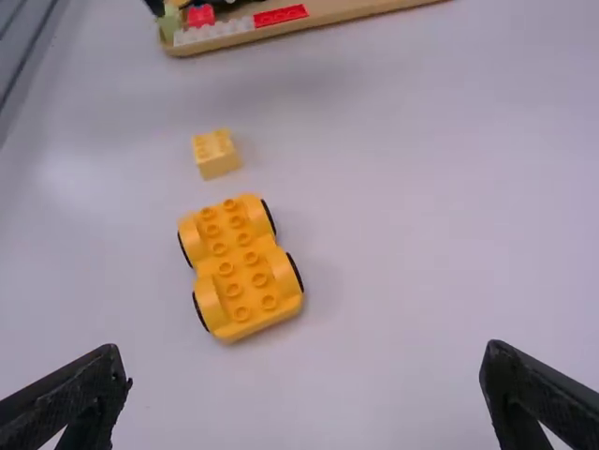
How far away along the pointing direction is the yellow brick seen at 217,158 from the gripper fingertips? Answer: 21.3 cm
So is the yellow brick seen at 217,158 left of the fingers, or right of them? Answer: left
